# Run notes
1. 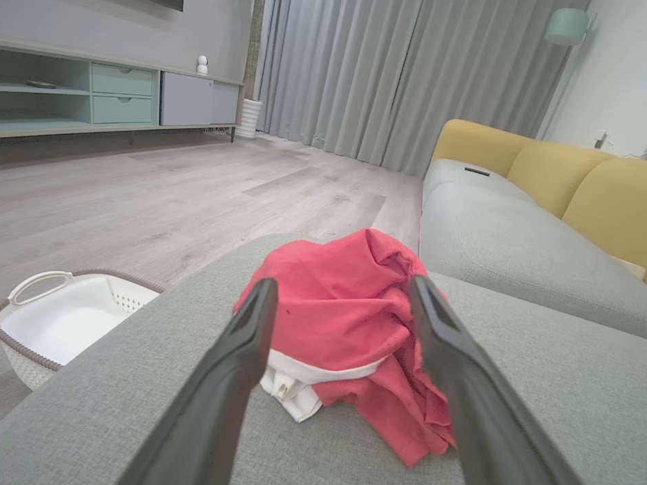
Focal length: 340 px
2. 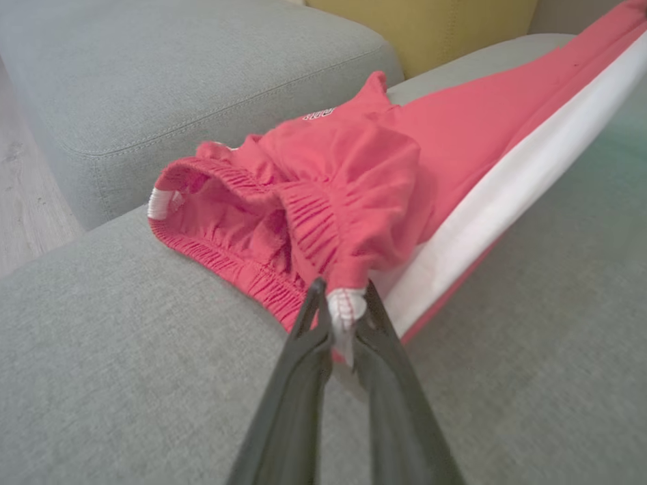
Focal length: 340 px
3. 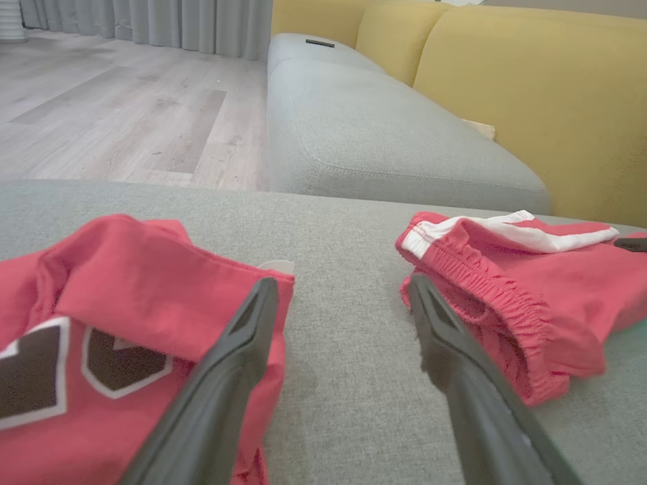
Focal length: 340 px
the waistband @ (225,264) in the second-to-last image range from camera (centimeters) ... 19
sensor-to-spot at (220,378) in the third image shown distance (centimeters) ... 7
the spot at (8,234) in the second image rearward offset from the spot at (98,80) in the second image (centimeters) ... 35
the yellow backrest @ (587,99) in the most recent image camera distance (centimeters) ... 67
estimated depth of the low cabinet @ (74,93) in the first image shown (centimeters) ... 164
